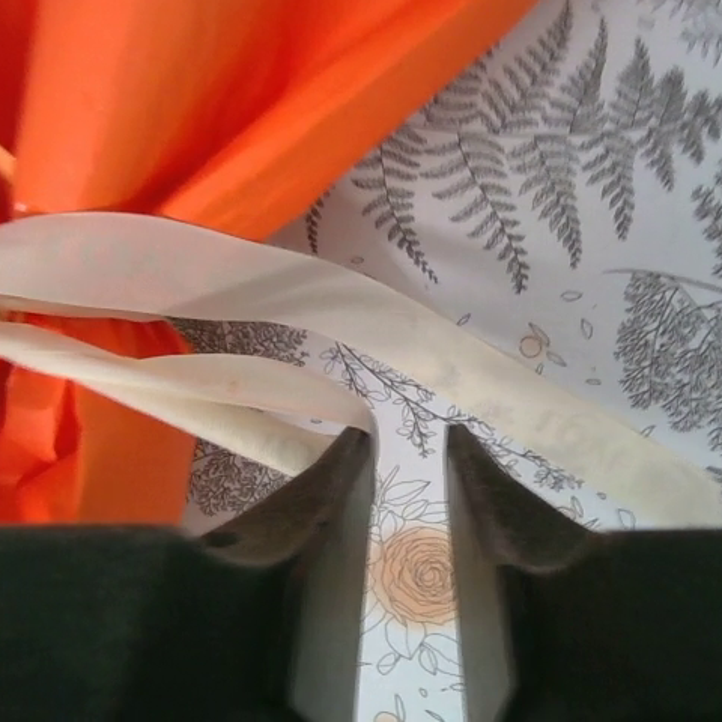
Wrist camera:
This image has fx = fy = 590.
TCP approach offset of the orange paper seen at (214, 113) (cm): 7.4
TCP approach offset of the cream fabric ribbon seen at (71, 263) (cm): 3.0
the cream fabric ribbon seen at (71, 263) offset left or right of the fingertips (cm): 8.5 to the left
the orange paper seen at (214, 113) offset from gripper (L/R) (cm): 5.4 to the left
